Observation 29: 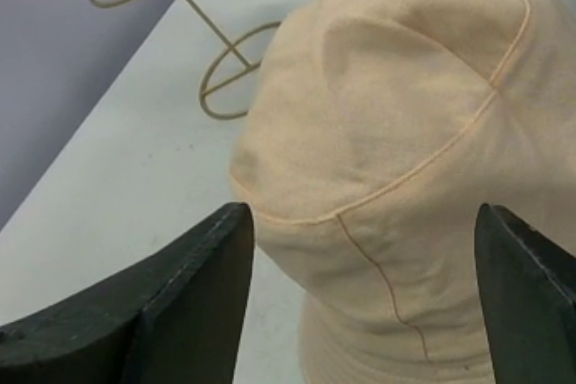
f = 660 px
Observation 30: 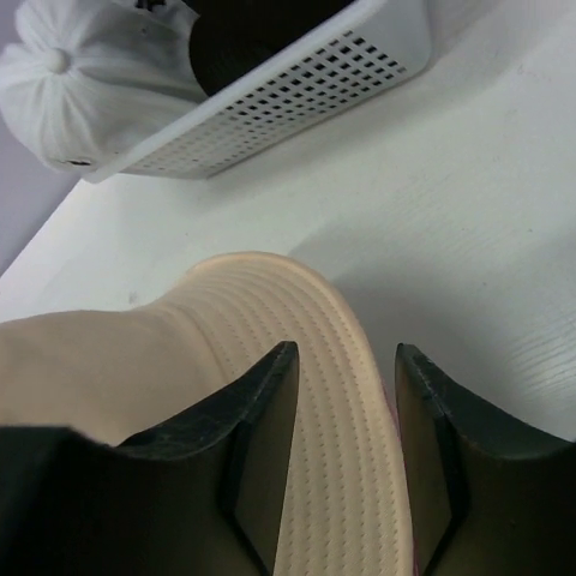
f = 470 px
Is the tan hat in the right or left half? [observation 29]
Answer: Right
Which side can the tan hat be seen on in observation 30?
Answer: Left
